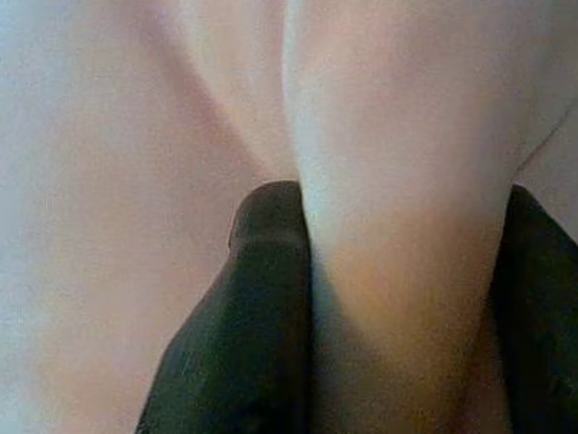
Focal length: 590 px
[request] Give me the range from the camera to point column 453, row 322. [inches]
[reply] 2.8 in
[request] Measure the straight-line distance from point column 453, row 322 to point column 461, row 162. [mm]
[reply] 19 mm
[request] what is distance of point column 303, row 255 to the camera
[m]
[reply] 0.071 m
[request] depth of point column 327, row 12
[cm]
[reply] 7.4 cm
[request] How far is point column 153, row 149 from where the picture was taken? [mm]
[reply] 107 mm
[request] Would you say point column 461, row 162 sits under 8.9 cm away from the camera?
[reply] yes
